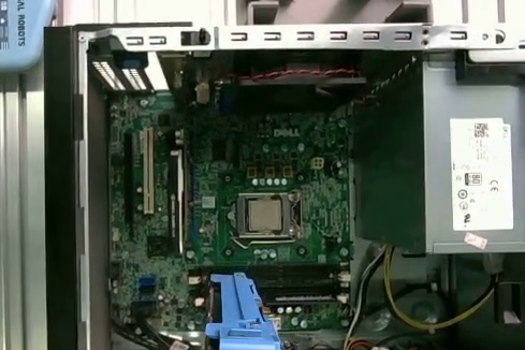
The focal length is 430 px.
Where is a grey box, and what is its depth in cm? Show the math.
Pixel: (406, 187)
Endpoints: (444, 59), (449, 253)
Size in pixels = sqrt((449 - 444)^2 + (253 - 59)^2) = 194 px
Physical size ≈ 13.5 cm
Depth = focal length * physical size / size in pixels = 430 * 13.5 / 194 = 29.9 cm
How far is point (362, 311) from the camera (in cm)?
43.0
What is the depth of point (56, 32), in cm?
27.8
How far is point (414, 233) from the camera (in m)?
0.310
